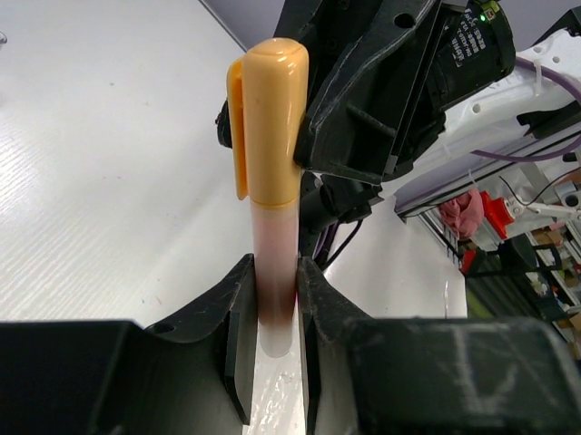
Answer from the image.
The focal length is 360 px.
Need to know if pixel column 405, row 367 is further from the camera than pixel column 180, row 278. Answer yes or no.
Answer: no
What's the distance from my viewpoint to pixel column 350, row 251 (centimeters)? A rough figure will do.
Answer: 66 centimeters
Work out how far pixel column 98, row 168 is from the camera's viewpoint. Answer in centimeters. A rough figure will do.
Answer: 38 centimeters
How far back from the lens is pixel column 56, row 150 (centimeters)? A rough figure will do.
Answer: 36 centimeters
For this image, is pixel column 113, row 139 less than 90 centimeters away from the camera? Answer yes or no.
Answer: yes
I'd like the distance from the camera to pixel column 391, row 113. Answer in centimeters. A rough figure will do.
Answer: 17 centimeters
